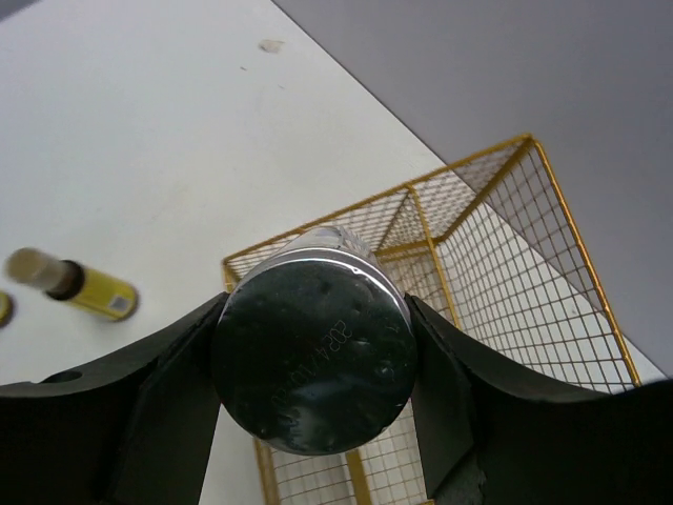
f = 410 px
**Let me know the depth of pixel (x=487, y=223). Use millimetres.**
491 millimetres

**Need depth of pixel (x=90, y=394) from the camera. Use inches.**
2.4 inches

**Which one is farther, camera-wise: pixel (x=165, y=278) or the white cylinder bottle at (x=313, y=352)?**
Pixel (x=165, y=278)

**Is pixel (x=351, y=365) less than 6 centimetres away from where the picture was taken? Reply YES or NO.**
NO

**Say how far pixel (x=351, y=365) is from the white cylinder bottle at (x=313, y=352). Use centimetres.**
1.1 centimetres

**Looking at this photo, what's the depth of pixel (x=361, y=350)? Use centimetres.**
11.0 centimetres

